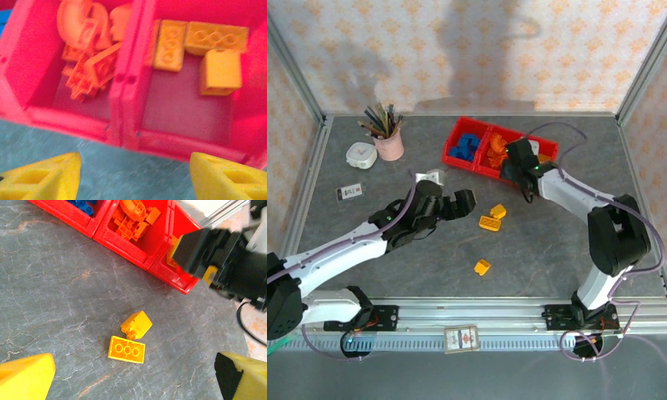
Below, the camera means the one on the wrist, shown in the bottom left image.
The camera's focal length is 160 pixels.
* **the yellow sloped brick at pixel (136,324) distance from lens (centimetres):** 27
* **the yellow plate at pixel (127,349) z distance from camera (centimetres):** 26
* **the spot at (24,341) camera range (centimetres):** 20
